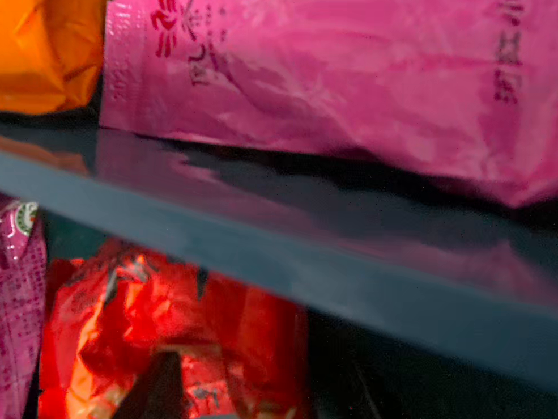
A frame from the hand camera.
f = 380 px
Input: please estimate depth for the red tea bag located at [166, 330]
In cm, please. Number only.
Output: 9.1
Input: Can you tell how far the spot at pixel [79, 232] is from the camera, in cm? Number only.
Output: 14.2
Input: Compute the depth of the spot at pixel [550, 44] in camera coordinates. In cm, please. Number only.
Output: 6.5
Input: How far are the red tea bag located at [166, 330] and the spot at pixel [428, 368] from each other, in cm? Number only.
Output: 6.3
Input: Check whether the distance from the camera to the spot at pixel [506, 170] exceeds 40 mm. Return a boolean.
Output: True
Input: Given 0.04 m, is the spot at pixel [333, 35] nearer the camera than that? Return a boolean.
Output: False
